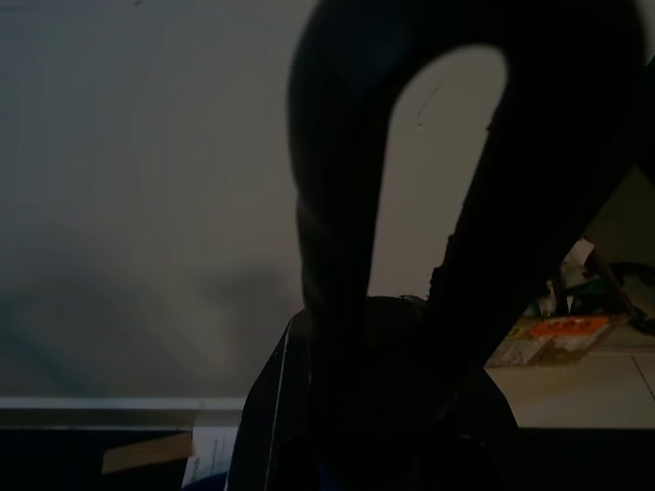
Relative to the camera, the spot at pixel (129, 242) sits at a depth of 36.5 centimetres.
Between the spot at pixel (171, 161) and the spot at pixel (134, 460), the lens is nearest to the spot at pixel (171, 161).
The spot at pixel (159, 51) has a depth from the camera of 24.3 centimetres.
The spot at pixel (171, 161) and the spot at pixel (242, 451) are 27.2 centimetres apart.
